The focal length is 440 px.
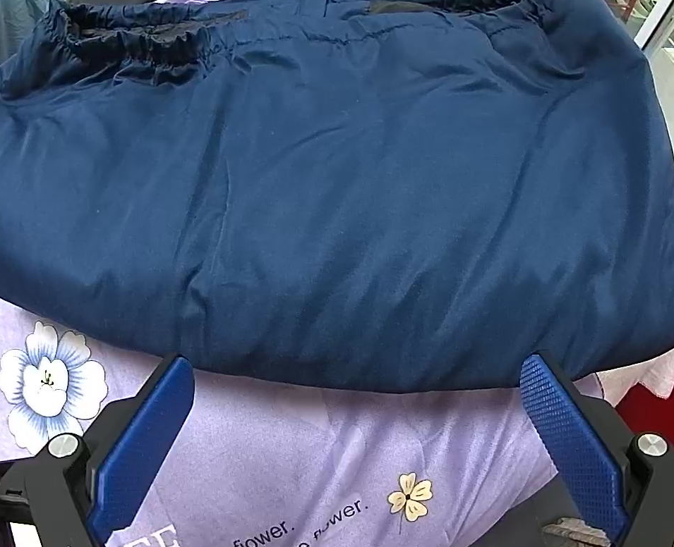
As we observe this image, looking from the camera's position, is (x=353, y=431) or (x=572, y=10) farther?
(x=353, y=431)

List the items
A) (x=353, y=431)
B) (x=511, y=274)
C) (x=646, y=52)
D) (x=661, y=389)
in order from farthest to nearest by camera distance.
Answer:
(x=646, y=52), (x=661, y=389), (x=353, y=431), (x=511, y=274)

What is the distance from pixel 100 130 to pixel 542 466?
443 mm

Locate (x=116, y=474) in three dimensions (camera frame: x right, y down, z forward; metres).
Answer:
(-0.045, 0.042, 0.073)

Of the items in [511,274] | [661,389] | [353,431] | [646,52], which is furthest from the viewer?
[646,52]

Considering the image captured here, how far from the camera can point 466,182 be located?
22.5 centimetres

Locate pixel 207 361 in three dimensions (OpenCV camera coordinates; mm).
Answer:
(-73, 51, 235)

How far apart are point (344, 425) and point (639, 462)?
286 mm

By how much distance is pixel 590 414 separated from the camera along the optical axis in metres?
0.082

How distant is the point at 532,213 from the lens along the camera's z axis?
0.701 feet

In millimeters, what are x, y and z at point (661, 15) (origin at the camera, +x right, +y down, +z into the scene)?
(1048, -809, 914)

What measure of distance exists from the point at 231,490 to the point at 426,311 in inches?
9.36

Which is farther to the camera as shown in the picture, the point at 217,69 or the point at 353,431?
the point at 353,431

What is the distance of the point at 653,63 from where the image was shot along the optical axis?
111.6 centimetres

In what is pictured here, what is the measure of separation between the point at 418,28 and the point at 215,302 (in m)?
0.230

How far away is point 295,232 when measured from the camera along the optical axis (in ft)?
0.735

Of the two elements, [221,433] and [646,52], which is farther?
[646,52]

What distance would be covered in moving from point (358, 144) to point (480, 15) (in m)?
0.157

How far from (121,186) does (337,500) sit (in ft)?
0.912

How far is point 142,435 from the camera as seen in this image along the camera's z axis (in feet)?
0.287

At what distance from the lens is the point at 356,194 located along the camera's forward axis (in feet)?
0.746

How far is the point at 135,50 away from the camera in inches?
11.38

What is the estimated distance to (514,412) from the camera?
321 millimetres
